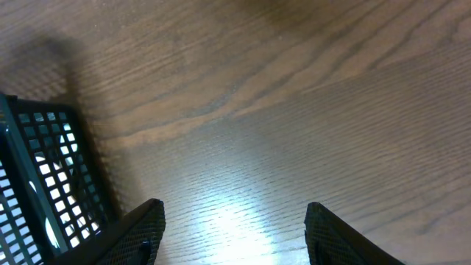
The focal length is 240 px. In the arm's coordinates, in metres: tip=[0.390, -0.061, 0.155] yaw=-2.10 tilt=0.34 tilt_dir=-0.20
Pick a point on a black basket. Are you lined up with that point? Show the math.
Black basket: at (51, 179)
Going straight down, the gripper lands at: (252, 147)
Gap right in the picture ≈ -0.180 m
Gap up in the picture ≈ -0.023 m
Picture right, in the arm's axes = (cos(yaw), sin(yaw)) = (cos(-2.10), sin(-2.10)) = (-0.505, -0.863)
Picture up, in the arm's axes = (-sin(yaw), cos(yaw)) = (0.863, -0.505)
Move = gap right × picture right + gap up × picture up = -0.180 × (-0.505, -0.863) + (-0.023) × (0.863, -0.505) = (0.071, 0.167) m
New position = tip + move = (0.390, -0.061) + (0.071, 0.167) = (0.461, 0.106) m
Length of the move = √(0.071² + 0.167²) = 0.181 m
Lined up (within 0.02 m)? 0.181 ≥ 0.02, so no
